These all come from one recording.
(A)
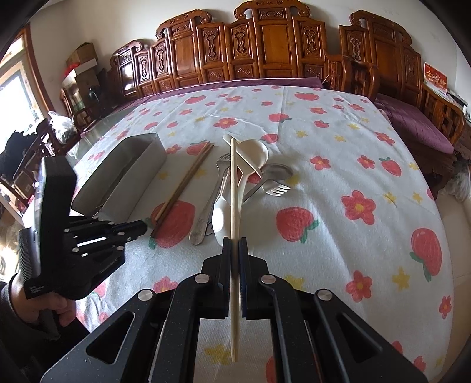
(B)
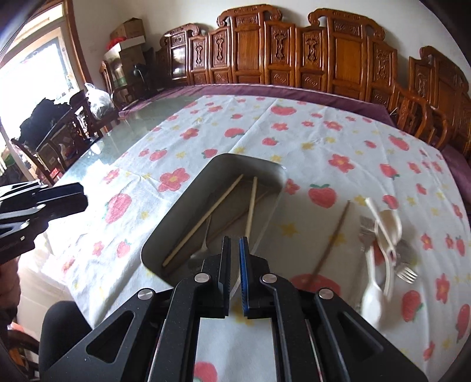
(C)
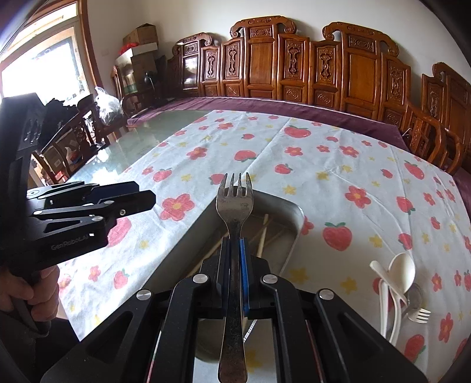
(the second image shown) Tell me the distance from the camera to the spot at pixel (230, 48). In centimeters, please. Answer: 102.6
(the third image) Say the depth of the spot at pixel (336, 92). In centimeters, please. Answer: 86.0
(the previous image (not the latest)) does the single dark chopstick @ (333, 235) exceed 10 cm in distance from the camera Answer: Yes
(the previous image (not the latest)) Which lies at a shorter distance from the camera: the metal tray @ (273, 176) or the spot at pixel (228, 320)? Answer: spot at pixel (228, 320)
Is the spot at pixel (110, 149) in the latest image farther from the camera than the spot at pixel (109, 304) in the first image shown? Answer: Yes
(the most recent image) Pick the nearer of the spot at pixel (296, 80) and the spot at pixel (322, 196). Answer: spot at pixel (322, 196)
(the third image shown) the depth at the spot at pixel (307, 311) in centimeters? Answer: 6.4
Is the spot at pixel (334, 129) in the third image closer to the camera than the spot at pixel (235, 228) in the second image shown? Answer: No
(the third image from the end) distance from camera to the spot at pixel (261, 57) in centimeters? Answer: 94.5
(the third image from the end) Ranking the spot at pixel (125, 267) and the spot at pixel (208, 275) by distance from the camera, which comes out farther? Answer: spot at pixel (125, 267)
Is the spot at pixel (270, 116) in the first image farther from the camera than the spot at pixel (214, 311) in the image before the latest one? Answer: Yes
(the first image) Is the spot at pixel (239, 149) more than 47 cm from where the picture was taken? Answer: No
